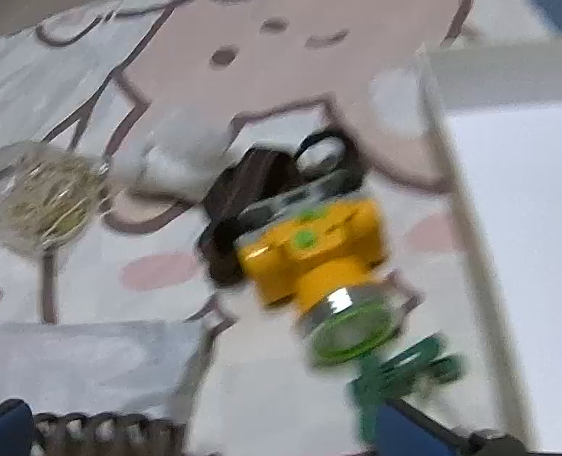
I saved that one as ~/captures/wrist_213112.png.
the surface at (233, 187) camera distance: 30 centimetres
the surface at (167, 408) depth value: 24 centimetres
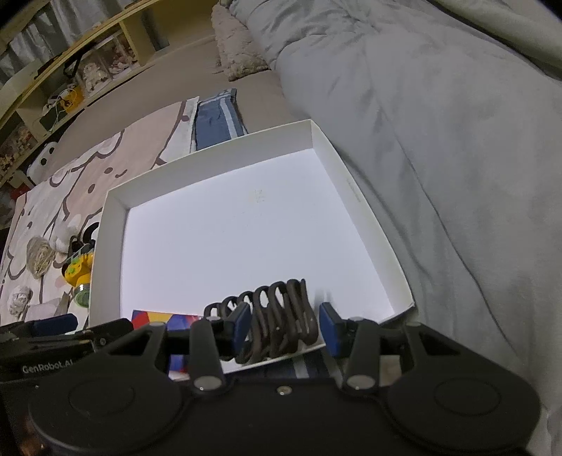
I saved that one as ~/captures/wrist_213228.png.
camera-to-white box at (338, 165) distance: 29 centimetres
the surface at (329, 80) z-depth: 29 centimetres
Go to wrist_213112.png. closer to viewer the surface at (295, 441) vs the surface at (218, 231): The surface at (295, 441)
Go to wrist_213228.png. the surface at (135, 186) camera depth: 33 centimetres
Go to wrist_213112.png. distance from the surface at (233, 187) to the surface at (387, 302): 11 centimetres
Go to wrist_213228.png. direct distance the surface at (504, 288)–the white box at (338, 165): 22 centimetres
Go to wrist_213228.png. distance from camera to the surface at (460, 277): 15 centimetres
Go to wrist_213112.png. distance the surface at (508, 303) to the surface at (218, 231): 15 centimetres
